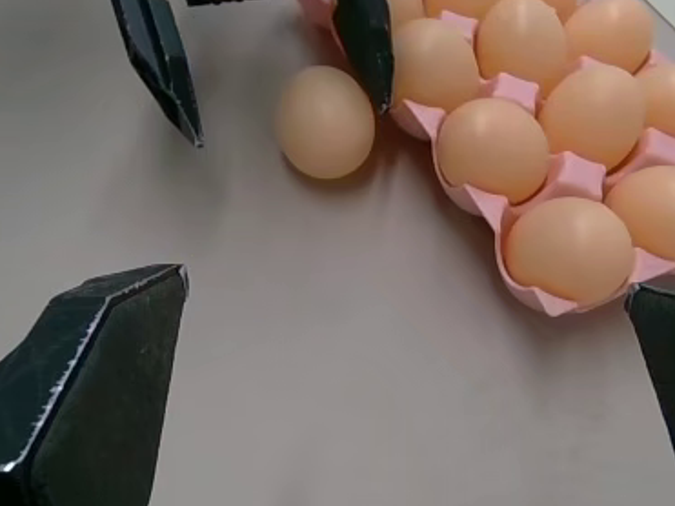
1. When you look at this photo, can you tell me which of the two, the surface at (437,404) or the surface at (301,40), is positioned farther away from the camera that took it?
Comparing the surface at (301,40) and the surface at (437,404), the more distant object is the surface at (301,40).
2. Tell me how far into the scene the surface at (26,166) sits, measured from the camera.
Along the camera's viewing axis, the surface at (26,166) is 27.1 cm out.
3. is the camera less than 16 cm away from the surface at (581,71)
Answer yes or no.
No.
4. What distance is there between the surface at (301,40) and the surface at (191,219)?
A straight line from the surface at (301,40) to the surface at (191,219) would be 12.3 cm long.
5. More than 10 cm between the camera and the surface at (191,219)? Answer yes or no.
Yes.
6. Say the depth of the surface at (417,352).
The distance between the lens and the surface at (417,352) is 23.6 cm.
